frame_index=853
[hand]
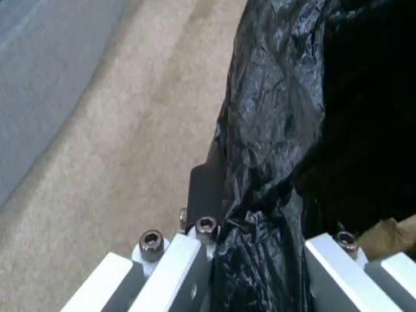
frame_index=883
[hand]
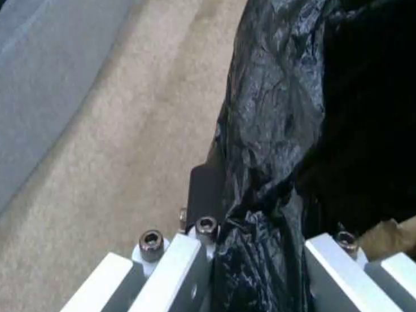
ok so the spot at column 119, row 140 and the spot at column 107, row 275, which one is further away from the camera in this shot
spot at column 119, row 140
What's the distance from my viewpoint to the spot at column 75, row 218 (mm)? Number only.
444
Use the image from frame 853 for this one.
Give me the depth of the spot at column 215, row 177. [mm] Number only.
118
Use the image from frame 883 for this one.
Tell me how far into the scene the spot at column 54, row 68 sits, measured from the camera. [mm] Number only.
422
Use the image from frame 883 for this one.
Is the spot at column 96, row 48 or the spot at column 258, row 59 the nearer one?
spot at column 258, row 59
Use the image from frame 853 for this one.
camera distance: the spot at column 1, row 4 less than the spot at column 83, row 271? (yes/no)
Yes.
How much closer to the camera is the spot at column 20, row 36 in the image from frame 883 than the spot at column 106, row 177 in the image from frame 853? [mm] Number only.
127
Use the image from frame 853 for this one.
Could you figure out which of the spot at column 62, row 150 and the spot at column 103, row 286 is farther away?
spot at column 62, row 150
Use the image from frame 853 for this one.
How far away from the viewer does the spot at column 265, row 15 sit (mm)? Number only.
115
